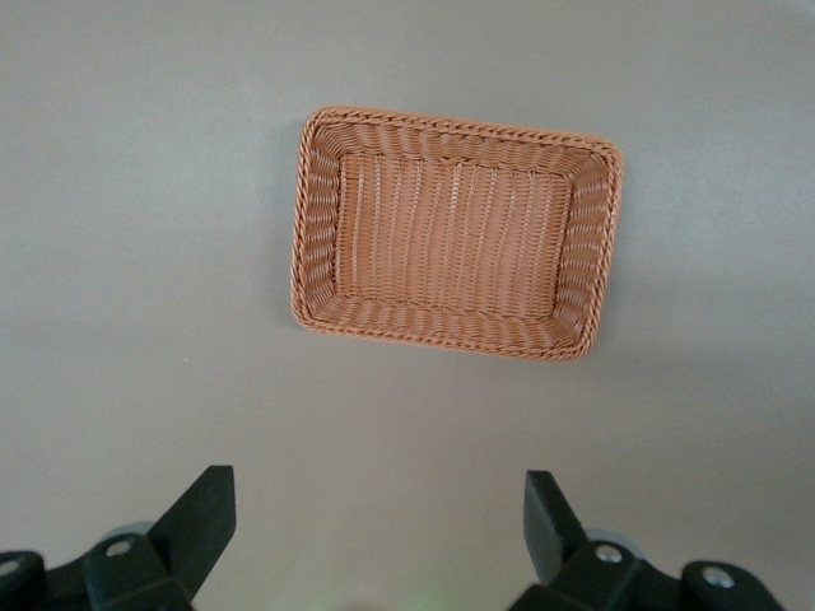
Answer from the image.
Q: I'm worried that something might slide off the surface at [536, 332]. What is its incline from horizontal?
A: 64°
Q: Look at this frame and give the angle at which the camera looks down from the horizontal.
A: 80°
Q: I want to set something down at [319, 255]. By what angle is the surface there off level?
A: 67°
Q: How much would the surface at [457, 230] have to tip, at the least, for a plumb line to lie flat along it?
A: 89°
